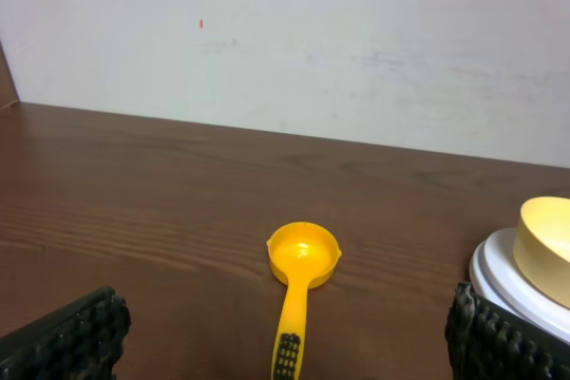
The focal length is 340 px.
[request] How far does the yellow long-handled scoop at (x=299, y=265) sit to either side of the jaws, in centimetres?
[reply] right 0.8cm
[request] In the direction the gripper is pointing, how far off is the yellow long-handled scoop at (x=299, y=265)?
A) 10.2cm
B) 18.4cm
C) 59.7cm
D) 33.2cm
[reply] B) 18.4cm
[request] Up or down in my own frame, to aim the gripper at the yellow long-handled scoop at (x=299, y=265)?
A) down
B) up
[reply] A) down
